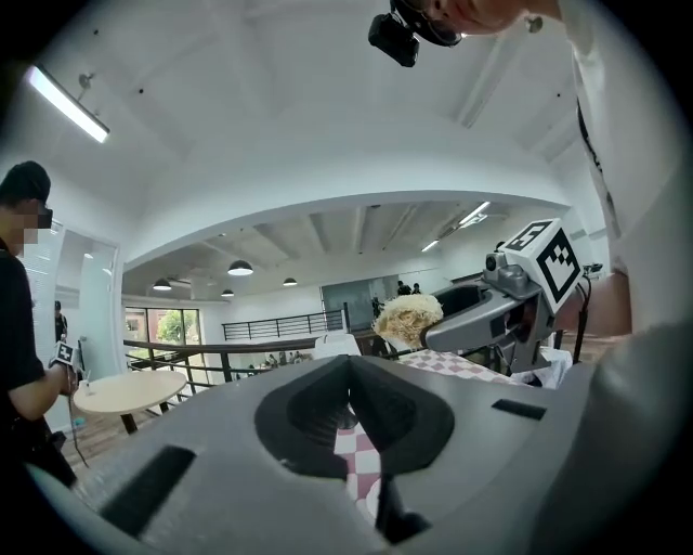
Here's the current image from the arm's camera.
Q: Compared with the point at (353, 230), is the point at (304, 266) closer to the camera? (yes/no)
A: no
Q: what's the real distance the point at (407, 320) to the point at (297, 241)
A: Looks like 19.4 feet.
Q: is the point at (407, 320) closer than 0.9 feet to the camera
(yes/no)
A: yes
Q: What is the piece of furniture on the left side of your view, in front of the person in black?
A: A round, light-coloured table
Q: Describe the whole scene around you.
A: You are in a bright room with a white ceiling, black railings and hanging lamps beyond a wide opening. A person in black stands by a table on the left, and someone in white leans in from the right beside a gripper with black-and-white markers that holds a fluffy, pale yellow item. A red-and-white checked cloth shows beneath and beyond the gray gripper in the foreground.
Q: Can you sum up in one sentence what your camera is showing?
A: An indoor space with white walls and a railing is seen past a pair of gripper jaws, with people standing on both sides and another gripper holding something fluffy.
